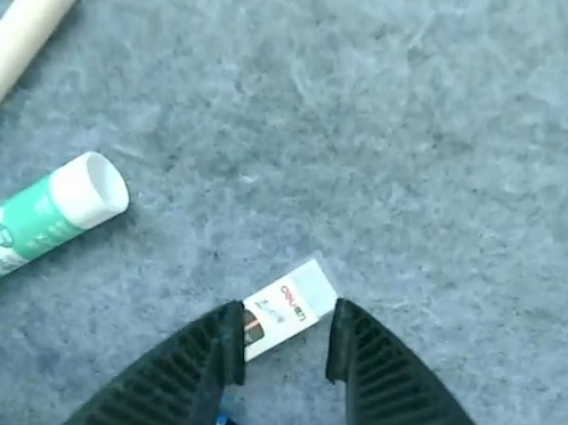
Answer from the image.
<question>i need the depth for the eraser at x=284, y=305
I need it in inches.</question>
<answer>5.7 inches</answer>
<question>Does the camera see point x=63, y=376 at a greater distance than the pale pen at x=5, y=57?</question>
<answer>Yep</answer>
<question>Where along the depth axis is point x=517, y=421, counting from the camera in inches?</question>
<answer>6.1 inches</answer>
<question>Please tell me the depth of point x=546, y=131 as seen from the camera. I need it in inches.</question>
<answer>5.5 inches</answer>
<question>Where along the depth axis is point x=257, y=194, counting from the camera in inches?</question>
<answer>6.1 inches</answer>
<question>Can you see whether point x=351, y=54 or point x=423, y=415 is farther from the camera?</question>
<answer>Point x=351, y=54</answer>
